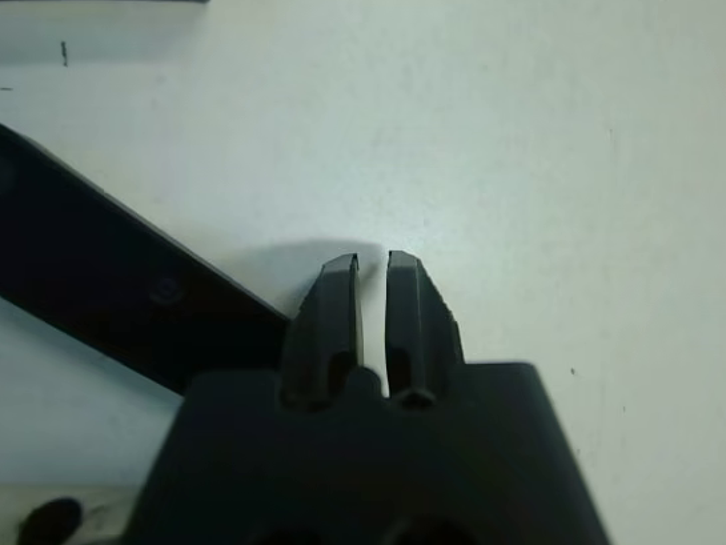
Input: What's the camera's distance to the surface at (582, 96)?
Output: Approx. 14.0 centimeters
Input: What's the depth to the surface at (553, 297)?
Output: Approx. 15.0 centimeters
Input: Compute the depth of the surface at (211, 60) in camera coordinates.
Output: Approx. 10.0 centimeters
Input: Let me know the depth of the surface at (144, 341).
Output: Approx. 9.9 centimeters
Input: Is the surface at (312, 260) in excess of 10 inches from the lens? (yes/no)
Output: No
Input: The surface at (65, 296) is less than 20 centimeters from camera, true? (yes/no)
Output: Yes
